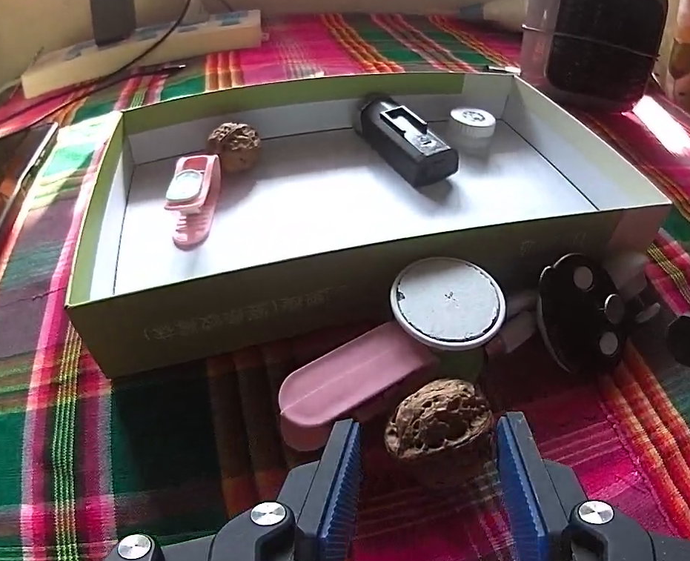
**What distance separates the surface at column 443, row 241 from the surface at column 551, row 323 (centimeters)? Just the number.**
4.5

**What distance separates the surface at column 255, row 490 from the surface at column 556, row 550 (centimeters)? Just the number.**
8.5

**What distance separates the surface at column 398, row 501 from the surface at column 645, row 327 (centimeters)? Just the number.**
12.7

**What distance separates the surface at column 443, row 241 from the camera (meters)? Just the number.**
0.142

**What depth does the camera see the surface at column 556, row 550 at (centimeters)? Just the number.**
6.2

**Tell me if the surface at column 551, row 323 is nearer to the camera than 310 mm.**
Yes.

